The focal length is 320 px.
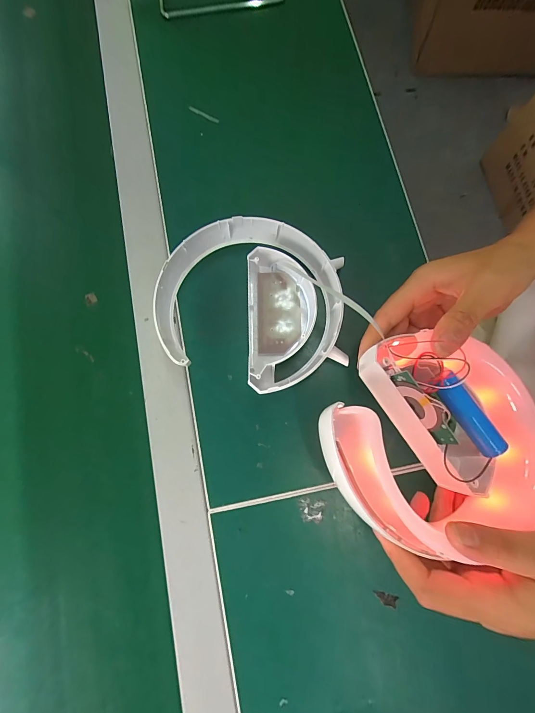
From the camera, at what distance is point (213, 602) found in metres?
0.25

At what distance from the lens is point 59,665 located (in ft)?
0.83

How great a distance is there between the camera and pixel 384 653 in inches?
9.70

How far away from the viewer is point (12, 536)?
0.27 m

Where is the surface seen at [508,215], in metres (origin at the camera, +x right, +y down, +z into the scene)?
(0.822, -0.482, 1.076)

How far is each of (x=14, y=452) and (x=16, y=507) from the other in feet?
0.16

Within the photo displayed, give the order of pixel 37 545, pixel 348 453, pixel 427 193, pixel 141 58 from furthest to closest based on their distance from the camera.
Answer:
pixel 427 193, pixel 141 58, pixel 37 545, pixel 348 453

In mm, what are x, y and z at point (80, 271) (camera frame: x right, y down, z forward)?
(-193, -88, 324)

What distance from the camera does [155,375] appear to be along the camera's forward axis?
29.0cm

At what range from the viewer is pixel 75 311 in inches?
12.50

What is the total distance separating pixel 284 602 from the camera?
0.25 metres

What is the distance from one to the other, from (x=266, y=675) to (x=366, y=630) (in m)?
0.09

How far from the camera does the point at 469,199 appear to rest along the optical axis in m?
1.18

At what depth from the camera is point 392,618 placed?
25.0 centimetres

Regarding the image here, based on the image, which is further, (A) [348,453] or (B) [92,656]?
(B) [92,656]

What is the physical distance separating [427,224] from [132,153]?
4.037ft

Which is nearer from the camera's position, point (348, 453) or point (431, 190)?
point (348, 453)

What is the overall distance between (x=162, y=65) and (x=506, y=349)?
0.50m

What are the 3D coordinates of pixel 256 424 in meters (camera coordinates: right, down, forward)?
(-0.010, 0.061, 0.281)

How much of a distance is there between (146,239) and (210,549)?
0.29m

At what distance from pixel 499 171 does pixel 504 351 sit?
1099 mm

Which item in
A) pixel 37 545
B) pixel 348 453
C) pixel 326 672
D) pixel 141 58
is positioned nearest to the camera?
pixel 348 453

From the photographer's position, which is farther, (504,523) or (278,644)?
(278,644)
